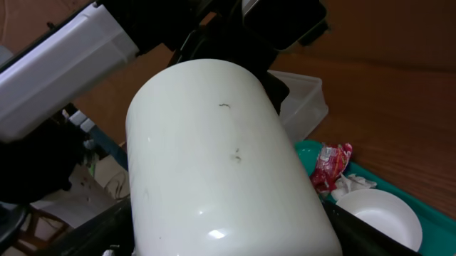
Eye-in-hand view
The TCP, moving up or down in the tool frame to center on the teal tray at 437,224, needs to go 211 millimeters down.
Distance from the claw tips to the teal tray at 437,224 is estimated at 430 millimeters.
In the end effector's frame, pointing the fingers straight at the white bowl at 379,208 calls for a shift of 245 millimeters to the right and 202 millimeters down.
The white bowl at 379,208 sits 381 millimeters from the gripper's fingertips.
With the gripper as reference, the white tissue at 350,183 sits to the right.
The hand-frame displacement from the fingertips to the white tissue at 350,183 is 224 millimeters to the right, 195 millimeters down and 265 millimeters forward.
